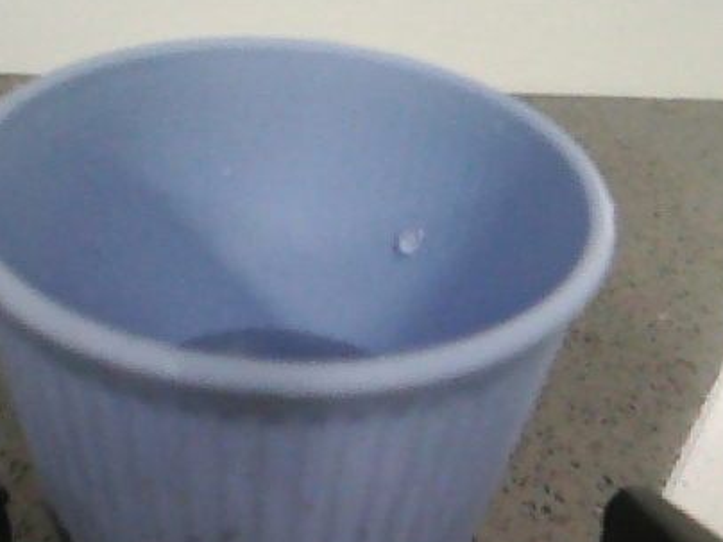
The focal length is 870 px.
true distance the spot at pixel (74, 417) to the spot at pixel (602, 421): 18 cm
the spot at pixel (74, 417) distance to camera: 9 cm
the spot at pixel (722, 124) distance to camera: 40 cm
camera depth of the spot at pixel (314, 281): 16 cm
closest between the spot at pixel (544, 169) and the spot at pixel (602, 421): The spot at pixel (544, 169)
the spot at pixel (416, 414) vs the spot at pixel (693, 498) closest: The spot at pixel (416, 414)
